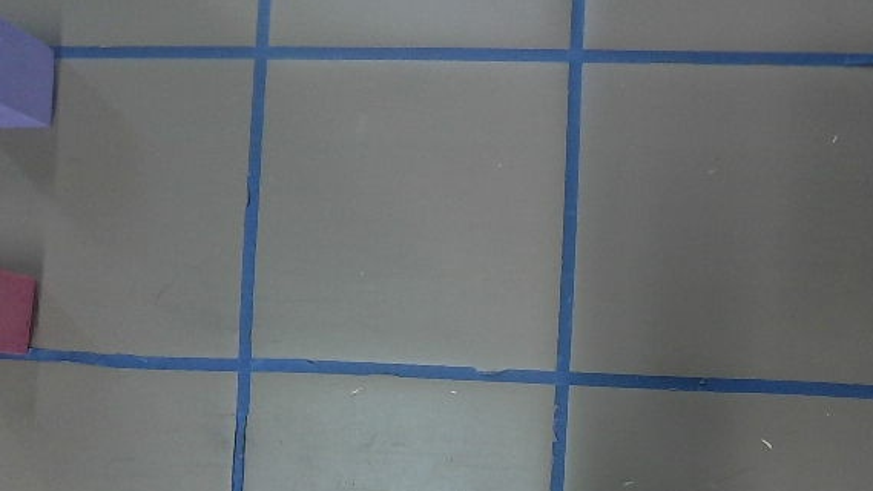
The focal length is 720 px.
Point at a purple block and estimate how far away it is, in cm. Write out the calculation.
Position in the image: (25, 56)
Endpoints: (26, 34), (26, 126)
Size in pixels = 126 - 34 = 92 px
Physical size ≈ 6.6 cm
Distance from the camera = focal length · physical size / size in pixels = 720 · 6.6 / 92 = 51.7 cm
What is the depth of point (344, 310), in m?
0.539
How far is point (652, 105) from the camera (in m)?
0.525
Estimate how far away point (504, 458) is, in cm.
52.8
